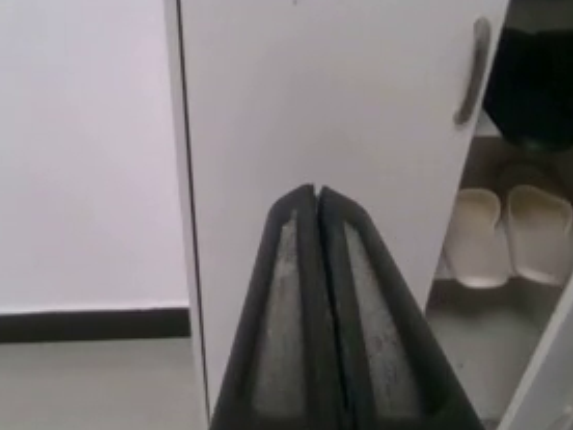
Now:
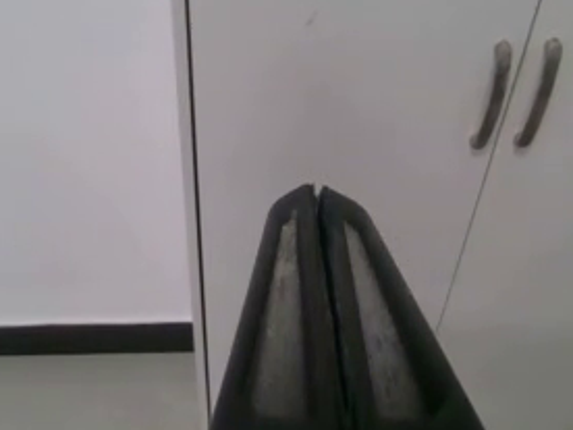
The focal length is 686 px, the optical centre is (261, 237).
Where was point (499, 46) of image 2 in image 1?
[478, 23]
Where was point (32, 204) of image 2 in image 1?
[29, 192]
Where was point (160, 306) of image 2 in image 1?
[157, 291]
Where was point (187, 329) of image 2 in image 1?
[184, 314]
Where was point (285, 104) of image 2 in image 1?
[274, 83]
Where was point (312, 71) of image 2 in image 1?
[299, 50]
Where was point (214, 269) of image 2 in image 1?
[209, 246]
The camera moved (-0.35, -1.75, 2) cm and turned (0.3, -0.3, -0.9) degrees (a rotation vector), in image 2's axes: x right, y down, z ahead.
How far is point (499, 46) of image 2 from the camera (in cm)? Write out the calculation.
Same point in image 1: (478, 23)
Lens distortion: small
With the camera's turn undone = (478, 23) rotated by (-0.3, 0.3, 0.9) degrees = (485, 30)
Parallax in y = 30 - 46 = -16 px
Pixels from centre = 30 - 237 = -207 px
Depth = (focal length * move down - pixels from centre * move ahead) / parallax = (686 * (-1.75) - (-207) * 2) / (-16) = (-1200.5 - (-414)) / (-16) = -786.5 / (-16) = 49.2 cm
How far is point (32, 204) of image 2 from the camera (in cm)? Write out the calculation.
Same point in image 1: (29, 192)
Lens distortion: small
With the camera's turn undone = (29, 192) rotated by (-0.3, 0.3, 0.9) degrees = (34, 192)
Parallax in y = 192 - 204 = -12 px
Pixels from centre = 192 - 237 = -45 px
Depth = (focal length * move down - pixels from centre * move ahead) / parallax = (686 * (-1.75) - (-45) * 2) / (-12) = (-1200.5 - (-90)) / (-12) = -1110.5 / (-12) = 92.5 cm
